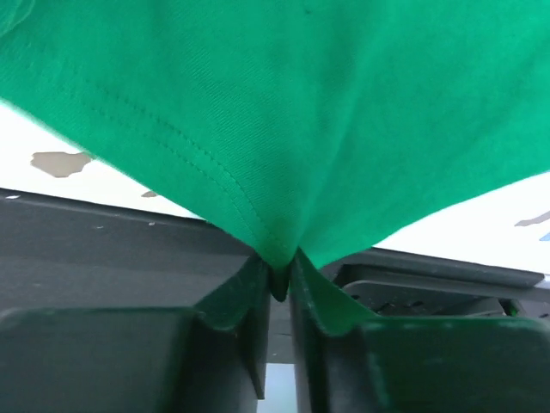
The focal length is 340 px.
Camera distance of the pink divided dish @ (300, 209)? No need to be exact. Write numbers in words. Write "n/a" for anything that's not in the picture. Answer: n/a
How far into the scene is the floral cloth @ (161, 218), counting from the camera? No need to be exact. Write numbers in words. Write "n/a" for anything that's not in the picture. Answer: n/a
How far is the green cloth @ (292, 103) away from the spot at pixel (506, 35)? No need to be exact. Write numbers in words. Write "n/a" for anything that's not in the picture. Answer: six centimetres
